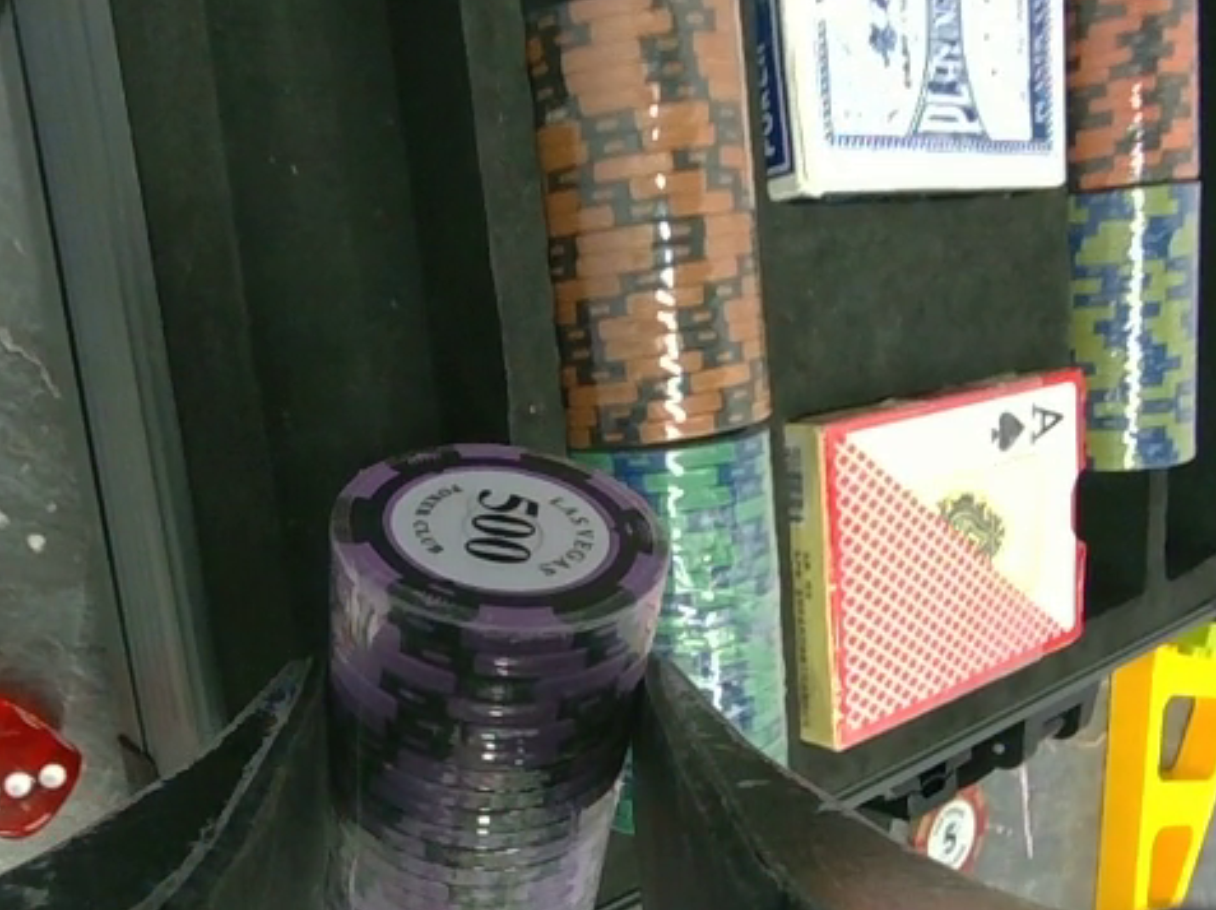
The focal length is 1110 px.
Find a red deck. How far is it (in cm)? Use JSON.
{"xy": [934, 554], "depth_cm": 22.7}
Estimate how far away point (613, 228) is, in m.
0.170
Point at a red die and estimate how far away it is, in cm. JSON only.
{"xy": [8, 765], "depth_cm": 17.6}
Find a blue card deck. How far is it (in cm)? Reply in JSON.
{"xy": [908, 54], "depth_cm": 21.0}
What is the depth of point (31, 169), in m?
0.176
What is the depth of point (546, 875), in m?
0.140
